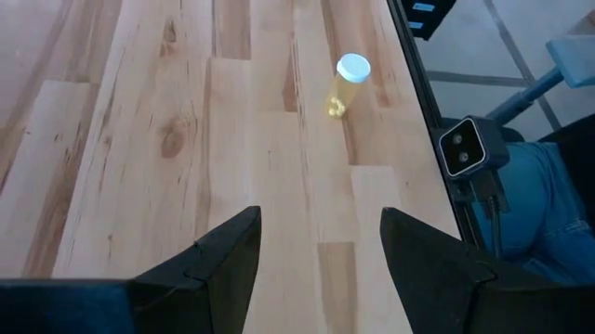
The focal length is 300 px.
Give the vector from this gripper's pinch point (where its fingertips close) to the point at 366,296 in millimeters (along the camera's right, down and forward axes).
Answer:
(41, 78, 120)

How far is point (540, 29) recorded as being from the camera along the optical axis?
2.171 metres

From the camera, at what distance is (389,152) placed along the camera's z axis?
0.294 m

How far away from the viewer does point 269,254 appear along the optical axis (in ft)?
0.751

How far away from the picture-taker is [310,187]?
0.260m

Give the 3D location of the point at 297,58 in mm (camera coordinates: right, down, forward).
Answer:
(-3, -119, 324)

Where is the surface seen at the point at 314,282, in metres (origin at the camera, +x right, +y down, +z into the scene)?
(0.011, 0.085, 0.227)

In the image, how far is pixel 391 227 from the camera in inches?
3.82

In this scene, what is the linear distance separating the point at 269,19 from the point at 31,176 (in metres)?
0.270

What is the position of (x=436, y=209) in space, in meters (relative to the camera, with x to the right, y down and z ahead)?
(0.126, 0.037, 0.276)

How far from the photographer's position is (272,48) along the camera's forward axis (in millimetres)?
324

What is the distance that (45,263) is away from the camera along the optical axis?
19.8 centimetres

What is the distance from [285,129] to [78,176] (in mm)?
170

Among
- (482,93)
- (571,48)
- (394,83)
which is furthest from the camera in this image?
(482,93)

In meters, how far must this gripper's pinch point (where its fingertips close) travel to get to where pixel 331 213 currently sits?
0.146

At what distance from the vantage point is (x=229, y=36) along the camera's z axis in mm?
319

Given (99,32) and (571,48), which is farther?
(571,48)

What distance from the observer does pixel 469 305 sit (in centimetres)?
6.2

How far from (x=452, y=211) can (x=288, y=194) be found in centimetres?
15.4

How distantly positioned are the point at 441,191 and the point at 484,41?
217.1cm

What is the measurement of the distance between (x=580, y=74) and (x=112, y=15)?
76.2 centimetres

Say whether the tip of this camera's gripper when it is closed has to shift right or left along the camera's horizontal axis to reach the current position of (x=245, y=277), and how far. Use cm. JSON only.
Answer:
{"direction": "left", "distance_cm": 2.5}

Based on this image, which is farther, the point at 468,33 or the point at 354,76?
the point at 468,33

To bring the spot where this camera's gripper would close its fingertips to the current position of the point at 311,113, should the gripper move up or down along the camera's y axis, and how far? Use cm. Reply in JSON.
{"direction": "up", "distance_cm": 7.4}

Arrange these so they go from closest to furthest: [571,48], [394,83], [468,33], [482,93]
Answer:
[394,83] < [571,48] < [482,93] < [468,33]

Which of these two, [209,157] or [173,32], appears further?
[173,32]

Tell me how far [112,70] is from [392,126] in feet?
0.898
